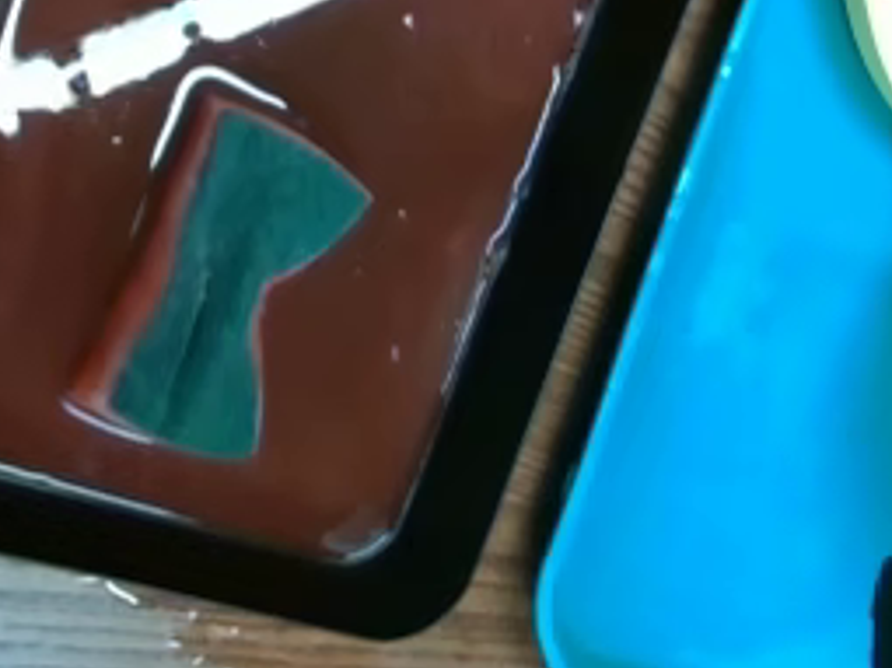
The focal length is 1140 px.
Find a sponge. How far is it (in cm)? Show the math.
Location: (264, 201)
Opposite edges: (149, 440), (288, 131)
Size in pixels = √((288 − 149)² + (440 − 131)²) = 339 px
Real size ≈ 9.8 cm
Depth = focal length × real size ÷ size in pixels = 1140 × 9.8 ÷ 339 = 33.0 cm
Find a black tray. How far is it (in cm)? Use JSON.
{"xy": [379, 596], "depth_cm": 34.7}
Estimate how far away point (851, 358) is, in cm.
42.2
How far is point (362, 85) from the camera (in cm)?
34.1
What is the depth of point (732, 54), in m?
0.38
